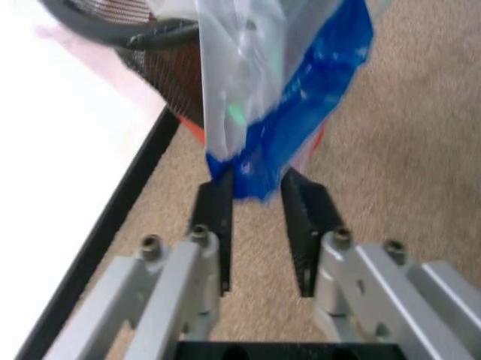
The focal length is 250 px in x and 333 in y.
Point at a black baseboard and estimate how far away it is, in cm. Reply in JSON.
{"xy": [49, 325], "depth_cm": 47.7}
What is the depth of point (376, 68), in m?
0.386
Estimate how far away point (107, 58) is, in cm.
40.2
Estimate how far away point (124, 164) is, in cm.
48.3
